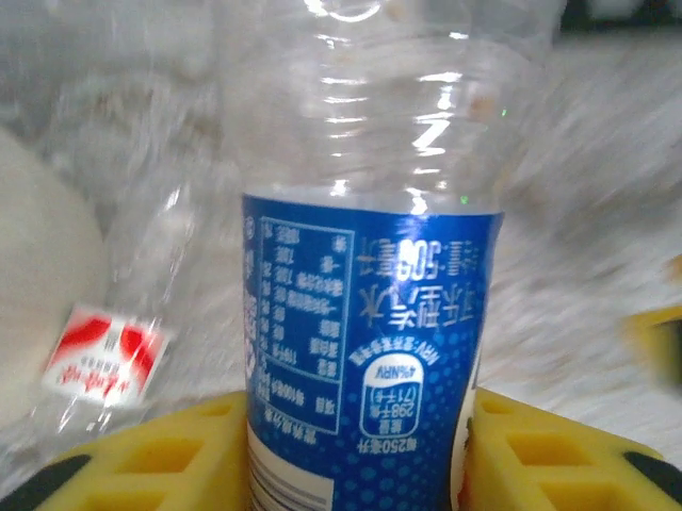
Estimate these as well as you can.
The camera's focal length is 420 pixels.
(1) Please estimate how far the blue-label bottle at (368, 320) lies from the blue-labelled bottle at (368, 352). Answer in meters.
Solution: roughly 0.005 m
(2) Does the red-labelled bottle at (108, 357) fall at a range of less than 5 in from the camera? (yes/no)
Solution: no
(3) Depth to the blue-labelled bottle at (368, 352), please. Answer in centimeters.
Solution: Depth: 6.2 cm.
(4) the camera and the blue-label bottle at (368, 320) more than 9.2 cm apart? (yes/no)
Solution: no
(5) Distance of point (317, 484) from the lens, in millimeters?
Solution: It's 66 mm away.
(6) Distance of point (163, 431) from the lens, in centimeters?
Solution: The camera is 7.2 cm from point (163, 431).
